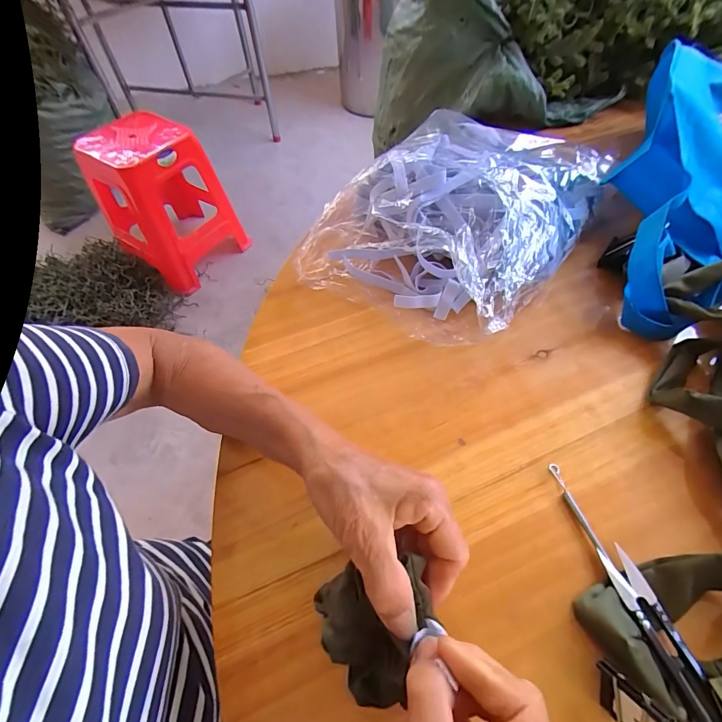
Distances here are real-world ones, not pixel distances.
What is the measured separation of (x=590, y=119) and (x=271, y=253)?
1292 mm

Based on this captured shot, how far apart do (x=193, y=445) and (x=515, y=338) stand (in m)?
1.047

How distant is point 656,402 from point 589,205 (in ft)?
0.757

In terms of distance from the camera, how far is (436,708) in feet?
0.547

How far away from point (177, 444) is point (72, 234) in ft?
3.898

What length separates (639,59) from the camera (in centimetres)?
59.3

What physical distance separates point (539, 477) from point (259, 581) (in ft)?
0.725

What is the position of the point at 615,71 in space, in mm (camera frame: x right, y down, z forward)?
(398, -453, 605)

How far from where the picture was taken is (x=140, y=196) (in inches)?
51.72

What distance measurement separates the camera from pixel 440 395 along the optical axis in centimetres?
34.5

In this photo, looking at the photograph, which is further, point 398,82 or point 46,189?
point 46,189

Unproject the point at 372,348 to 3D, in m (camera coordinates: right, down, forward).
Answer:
(0.011, -0.013, 0.380)

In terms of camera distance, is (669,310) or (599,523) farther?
(669,310)

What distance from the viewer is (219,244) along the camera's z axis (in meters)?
1.530

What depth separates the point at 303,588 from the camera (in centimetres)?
26.7

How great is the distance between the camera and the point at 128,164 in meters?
1.197

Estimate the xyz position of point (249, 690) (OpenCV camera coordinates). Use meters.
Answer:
(-0.067, 0.200, 0.234)

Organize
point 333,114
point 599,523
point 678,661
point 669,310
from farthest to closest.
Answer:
point 333,114 → point 669,310 → point 599,523 → point 678,661

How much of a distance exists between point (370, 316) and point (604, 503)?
257 millimetres

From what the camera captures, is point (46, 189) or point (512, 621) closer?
point (512, 621)

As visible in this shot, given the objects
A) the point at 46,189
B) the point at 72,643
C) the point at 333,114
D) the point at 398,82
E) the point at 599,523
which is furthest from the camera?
the point at 333,114

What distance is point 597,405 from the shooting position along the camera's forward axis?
1.093ft

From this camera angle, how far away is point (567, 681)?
0.234 metres
